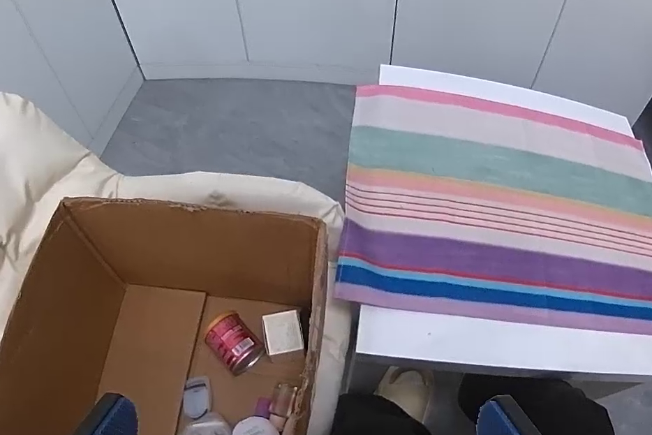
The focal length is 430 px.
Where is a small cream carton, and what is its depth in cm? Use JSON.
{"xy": [285, 333], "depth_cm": 51.3}
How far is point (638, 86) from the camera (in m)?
0.974
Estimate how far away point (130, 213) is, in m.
0.422
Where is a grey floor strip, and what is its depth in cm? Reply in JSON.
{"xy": [225, 129], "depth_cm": 127.5}
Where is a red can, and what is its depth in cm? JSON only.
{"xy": [232, 342], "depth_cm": 50.8}
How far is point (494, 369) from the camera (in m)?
0.508
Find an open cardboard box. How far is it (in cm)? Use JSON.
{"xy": [79, 311], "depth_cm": 47.9}
